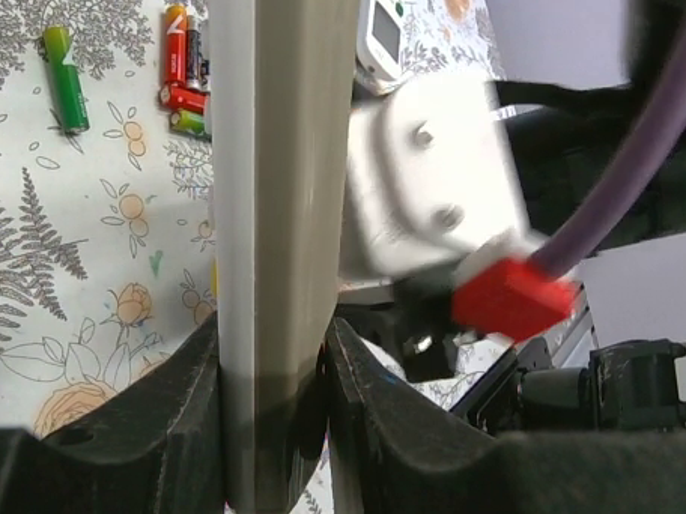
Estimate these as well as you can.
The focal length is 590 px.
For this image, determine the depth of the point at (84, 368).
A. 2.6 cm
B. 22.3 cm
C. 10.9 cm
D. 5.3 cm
B.
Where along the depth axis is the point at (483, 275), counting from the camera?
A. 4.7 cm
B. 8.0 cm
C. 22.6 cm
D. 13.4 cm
D.
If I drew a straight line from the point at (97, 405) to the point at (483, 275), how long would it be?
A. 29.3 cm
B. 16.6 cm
B.
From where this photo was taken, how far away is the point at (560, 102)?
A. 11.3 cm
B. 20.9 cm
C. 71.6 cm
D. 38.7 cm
B.
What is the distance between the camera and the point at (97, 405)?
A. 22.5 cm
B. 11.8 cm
A.
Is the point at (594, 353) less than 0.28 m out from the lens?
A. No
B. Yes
A.
